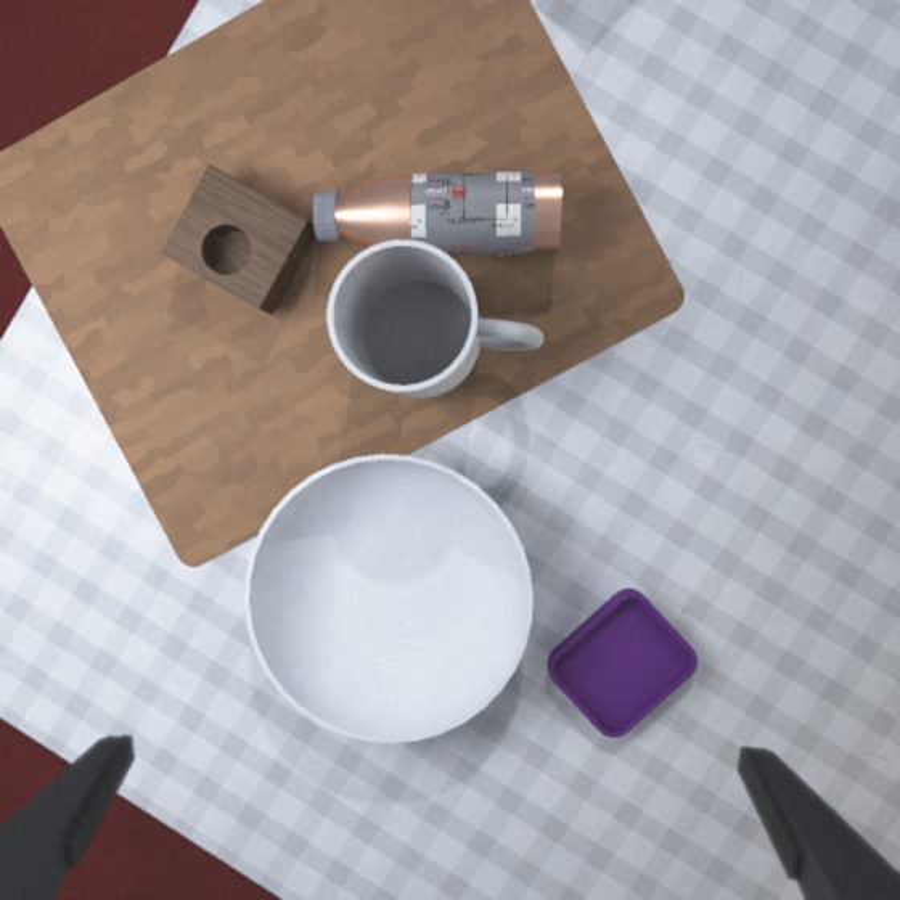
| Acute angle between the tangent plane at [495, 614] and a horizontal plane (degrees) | 42 deg |
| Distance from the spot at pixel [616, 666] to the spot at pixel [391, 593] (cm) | 15.0 cm |
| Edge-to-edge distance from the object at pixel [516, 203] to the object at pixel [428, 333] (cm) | 0.9 cm |
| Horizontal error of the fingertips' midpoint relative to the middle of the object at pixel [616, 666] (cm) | 13.4 cm |
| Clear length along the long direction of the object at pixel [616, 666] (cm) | 7.2 cm |
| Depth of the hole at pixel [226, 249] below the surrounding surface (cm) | 1.9 cm |
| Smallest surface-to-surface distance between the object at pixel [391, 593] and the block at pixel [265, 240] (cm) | 10.6 cm |
